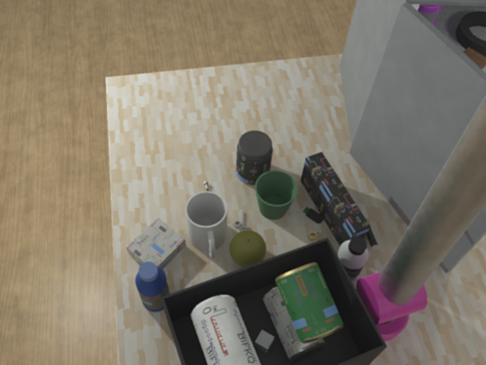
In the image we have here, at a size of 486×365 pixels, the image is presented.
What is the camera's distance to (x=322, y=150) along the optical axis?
1132 millimetres

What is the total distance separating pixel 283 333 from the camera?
0.851m

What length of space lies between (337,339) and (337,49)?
1867mm

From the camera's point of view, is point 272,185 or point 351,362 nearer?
point 351,362

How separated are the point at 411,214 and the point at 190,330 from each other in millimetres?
481

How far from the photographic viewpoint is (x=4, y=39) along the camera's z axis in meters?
2.445

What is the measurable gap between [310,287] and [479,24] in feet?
2.287

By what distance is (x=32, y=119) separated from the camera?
2.184 metres

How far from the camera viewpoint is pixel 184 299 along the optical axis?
843 millimetres

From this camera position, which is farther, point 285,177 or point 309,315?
point 285,177

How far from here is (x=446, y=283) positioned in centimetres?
96.8

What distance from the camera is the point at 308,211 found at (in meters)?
1.032

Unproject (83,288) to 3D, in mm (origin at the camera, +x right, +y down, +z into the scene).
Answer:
(-560, 371, 1776)

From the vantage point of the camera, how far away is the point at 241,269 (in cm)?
83.9

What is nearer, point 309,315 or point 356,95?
point 309,315

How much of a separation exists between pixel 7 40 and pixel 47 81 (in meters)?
0.361

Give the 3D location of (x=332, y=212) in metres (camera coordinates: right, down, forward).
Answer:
(0.174, 0.058, 0.978)
